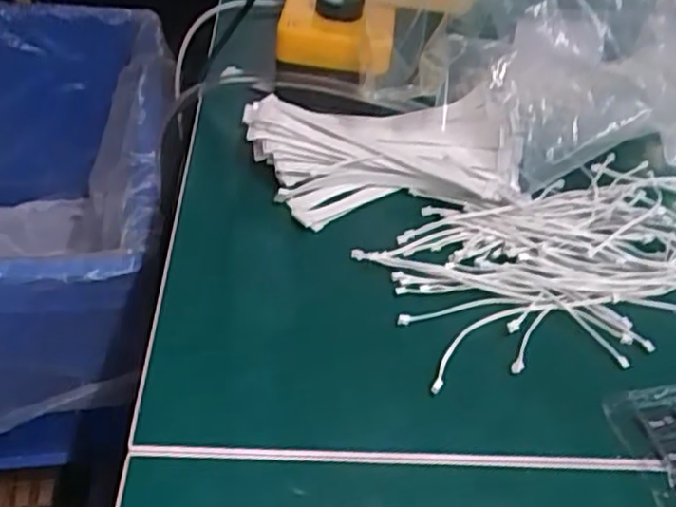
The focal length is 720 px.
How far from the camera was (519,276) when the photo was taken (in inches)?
14.23

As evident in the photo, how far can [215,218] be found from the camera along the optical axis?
15.32 inches

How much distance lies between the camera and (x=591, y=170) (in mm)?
428

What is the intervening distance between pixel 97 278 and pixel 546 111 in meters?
0.341

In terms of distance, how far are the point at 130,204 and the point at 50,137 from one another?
36.4 cm

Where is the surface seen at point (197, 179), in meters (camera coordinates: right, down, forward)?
(-0.081, -0.042, 0.413)

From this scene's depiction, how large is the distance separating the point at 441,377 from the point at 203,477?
10.9cm

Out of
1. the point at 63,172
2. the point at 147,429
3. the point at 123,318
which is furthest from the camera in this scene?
the point at 63,172

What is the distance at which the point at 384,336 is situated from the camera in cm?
33.2

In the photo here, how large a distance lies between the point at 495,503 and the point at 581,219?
0.585 feet

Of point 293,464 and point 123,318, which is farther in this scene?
point 123,318

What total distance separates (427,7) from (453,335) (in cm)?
22.6

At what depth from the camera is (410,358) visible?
12.70 inches

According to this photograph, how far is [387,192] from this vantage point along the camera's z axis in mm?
407

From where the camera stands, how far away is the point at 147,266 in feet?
1.770

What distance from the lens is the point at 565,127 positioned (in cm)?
38.5

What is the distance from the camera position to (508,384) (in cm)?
31.6

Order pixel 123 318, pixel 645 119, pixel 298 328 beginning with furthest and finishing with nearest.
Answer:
1. pixel 123 318
2. pixel 645 119
3. pixel 298 328

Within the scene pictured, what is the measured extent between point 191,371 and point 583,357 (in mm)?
180

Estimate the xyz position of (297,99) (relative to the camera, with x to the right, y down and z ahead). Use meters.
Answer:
(-0.024, -0.092, 0.427)

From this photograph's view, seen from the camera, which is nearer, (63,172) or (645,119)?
(645,119)

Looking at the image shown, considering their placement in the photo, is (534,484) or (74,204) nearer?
(534,484)

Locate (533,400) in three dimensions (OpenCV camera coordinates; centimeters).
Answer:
(8.5, 6.4, 31.2)
